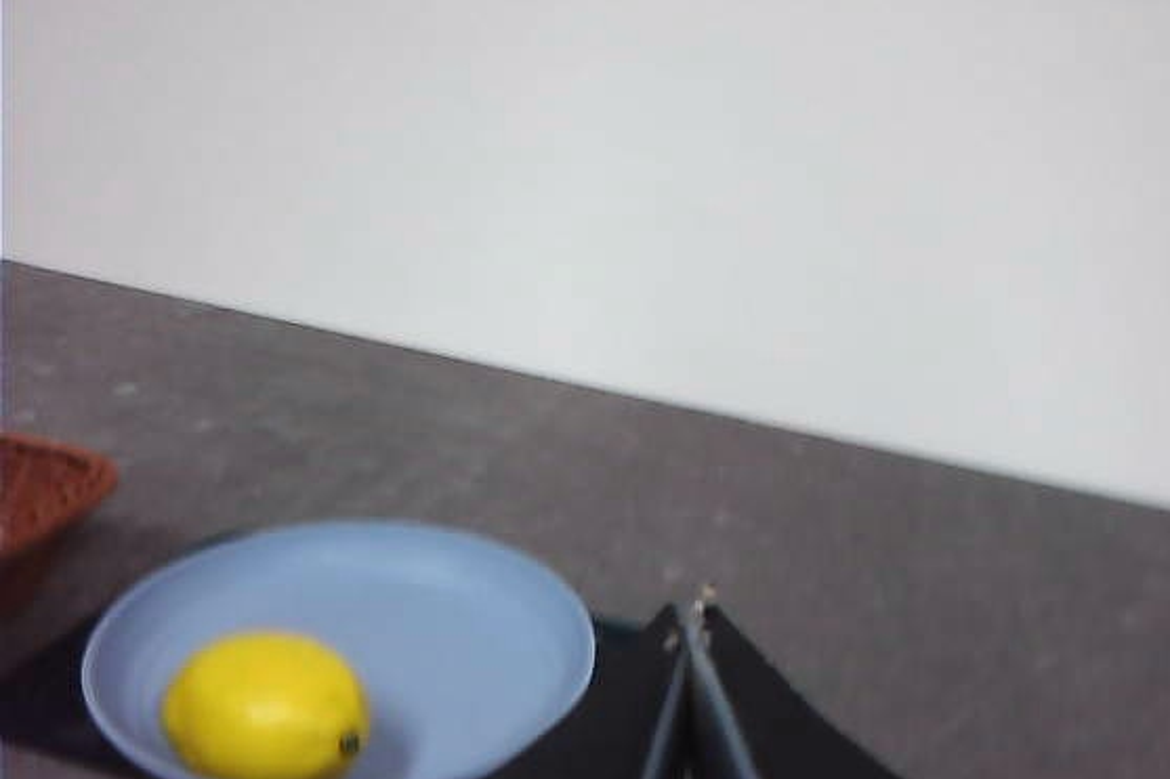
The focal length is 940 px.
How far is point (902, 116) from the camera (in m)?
0.71
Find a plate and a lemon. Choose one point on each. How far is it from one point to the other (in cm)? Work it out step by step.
Plate: pixel (503, 618), depth ≈ 46.1 cm
Lemon: pixel (265, 712), depth ≈ 32.3 cm
Difference in the image plane ≈ 5.4 cm
Depth difference = 46.1 − 32.3 = 13.8 cm
Distance = √(difference in the image plane² + depth difference²) = √(5.4² + 13.8²) = 14.8 cm
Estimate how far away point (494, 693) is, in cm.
41.7
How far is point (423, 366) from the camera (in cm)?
79.9
